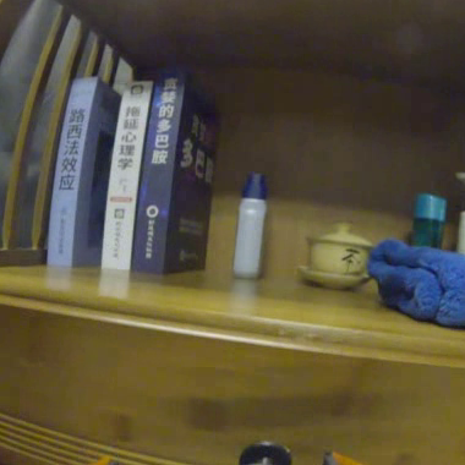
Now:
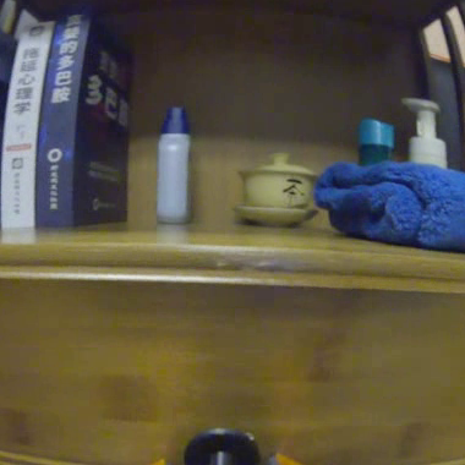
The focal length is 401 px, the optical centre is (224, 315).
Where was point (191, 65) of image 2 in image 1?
[272, 129]
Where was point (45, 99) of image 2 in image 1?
[146, 158]
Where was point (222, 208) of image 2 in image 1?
[289, 268]
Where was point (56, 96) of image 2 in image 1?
[156, 157]
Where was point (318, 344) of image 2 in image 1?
[340, 393]
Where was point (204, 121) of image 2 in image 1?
[280, 184]
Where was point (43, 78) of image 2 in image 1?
[144, 138]
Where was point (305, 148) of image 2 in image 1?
[367, 216]
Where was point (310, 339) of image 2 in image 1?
[334, 389]
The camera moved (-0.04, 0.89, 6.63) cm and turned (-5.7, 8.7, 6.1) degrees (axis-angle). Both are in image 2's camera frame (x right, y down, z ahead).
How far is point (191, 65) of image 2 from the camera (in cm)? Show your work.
Same point in image 1: (272, 129)
Lens distortion: too large to triangulate
Estimated depth ≈ 41.3 cm
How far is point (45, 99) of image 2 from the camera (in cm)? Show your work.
Same point in image 1: (146, 158)
Lens distortion: too large to triangulate
Estimated depth ≈ 27.9 cm
